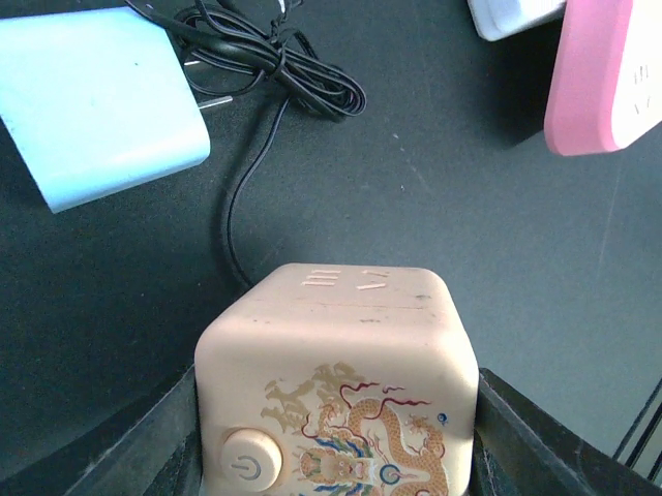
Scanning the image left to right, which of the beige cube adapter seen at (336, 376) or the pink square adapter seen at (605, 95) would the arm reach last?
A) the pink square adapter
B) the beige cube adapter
A
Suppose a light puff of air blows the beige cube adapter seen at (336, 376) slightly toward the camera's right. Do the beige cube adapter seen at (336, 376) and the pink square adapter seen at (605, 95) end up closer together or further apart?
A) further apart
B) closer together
B
